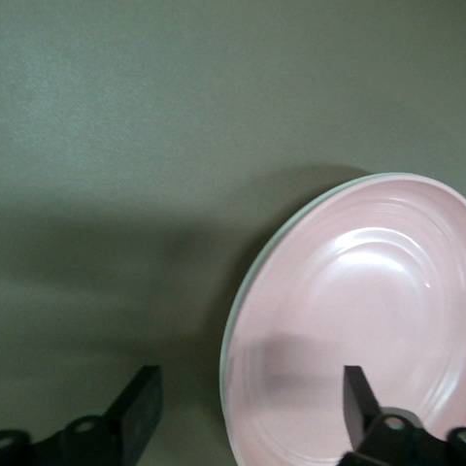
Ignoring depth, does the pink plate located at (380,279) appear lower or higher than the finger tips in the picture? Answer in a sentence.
The pink plate located at (380,279) is higher in the picture.
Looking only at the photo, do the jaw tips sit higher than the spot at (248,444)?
Yes.
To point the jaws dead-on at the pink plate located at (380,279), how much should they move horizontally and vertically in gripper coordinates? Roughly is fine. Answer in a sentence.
The sideways and vertical offset from the gripper's axis to the pink plate located at (380,279) is 74 millimetres to the right and 31 millimetres up.
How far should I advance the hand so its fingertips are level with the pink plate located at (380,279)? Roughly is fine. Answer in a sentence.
Along the gripper's pointing direction, the pink plate located at (380,279) lies ahead of the fingertips by 68 millimetres.
